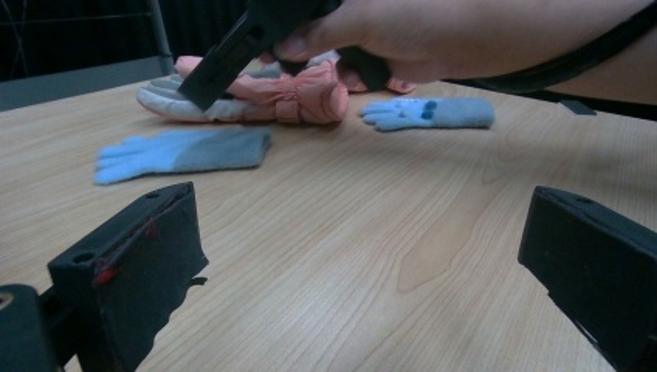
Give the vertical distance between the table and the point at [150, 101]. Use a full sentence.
Relative to the table, the height of the point at [150, 101] is 2.7 cm.
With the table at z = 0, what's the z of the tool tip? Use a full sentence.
To bring its tips level with the table, the hand must descend 6.5 cm.
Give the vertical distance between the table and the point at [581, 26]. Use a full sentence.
Relative to the table, the height of the point at [581, 26] is 10.7 cm.
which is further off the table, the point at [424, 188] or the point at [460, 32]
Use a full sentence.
The one that's higher is the point at [460, 32].
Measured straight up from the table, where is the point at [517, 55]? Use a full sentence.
Relative to the table, the height of the point at [517, 55] is 8.9 cm.
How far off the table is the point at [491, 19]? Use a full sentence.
The point at [491, 19] is 10.9 cm above the table.
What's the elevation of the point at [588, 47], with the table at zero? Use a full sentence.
Relative to the table, the height of the point at [588, 47] is 9.6 cm.
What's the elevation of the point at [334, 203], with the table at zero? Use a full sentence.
Relative to the table, the height of the point at [334, 203] is 0.0 cm.
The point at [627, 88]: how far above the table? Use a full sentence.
The point at [627, 88] is 7.1 cm above the table.
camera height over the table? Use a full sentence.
The camera is 13.2 cm above the table.
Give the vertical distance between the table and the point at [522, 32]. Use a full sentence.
The point at [522, 32] is 10.3 cm above the table.
